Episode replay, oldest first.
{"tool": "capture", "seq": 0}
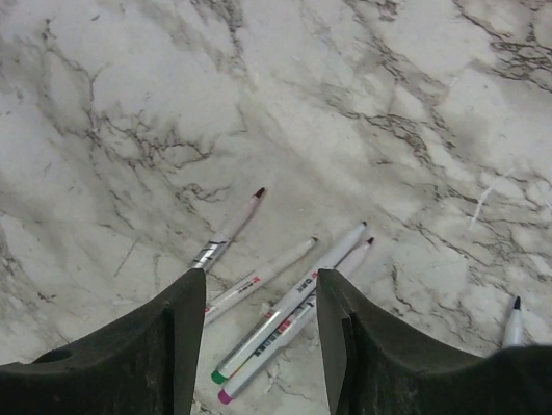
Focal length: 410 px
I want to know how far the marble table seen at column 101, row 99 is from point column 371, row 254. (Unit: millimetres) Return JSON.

{"value_mm": 197}

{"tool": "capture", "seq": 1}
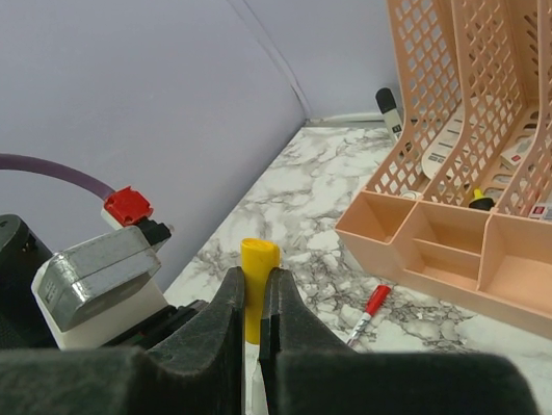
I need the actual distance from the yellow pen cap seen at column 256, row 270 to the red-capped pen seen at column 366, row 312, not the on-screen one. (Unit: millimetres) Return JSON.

{"value_mm": 372}

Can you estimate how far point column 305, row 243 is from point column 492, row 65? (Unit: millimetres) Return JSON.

{"value_mm": 340}

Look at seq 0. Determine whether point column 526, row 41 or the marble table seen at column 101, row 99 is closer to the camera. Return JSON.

{"value": "point column 526, row 41"}

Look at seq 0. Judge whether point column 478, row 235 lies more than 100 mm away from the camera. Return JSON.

{"value": true}

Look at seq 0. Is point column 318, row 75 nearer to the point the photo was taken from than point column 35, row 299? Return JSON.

{"value": true}

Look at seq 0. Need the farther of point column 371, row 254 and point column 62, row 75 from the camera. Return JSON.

{"value": "point column 62, row 75"}

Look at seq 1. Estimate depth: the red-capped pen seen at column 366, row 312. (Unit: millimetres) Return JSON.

{"value_mm": 475}

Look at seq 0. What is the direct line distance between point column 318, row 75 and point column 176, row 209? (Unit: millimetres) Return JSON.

{"value_mm": 118}

